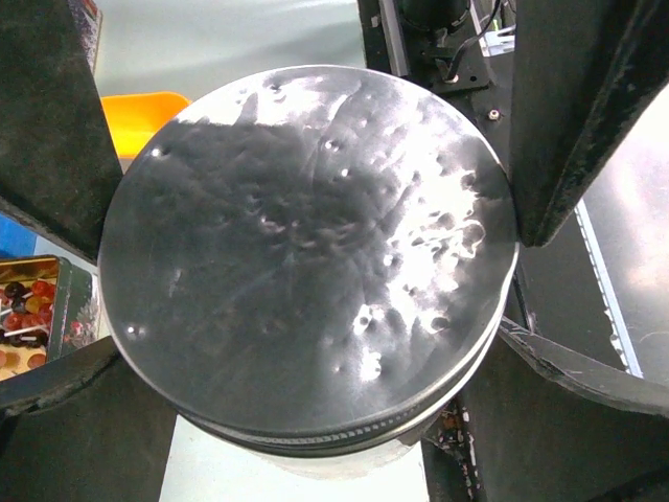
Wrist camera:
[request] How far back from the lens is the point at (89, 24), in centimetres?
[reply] About 48.4 cm.
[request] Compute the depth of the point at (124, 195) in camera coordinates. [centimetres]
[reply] About 9.3 cm.
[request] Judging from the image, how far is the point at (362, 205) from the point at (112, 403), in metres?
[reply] About 0.060 m.
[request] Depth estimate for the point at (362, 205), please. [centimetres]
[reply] About 8.8 cm.
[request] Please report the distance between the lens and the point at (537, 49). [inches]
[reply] About 2.8 in.
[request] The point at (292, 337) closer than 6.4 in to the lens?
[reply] Yes.
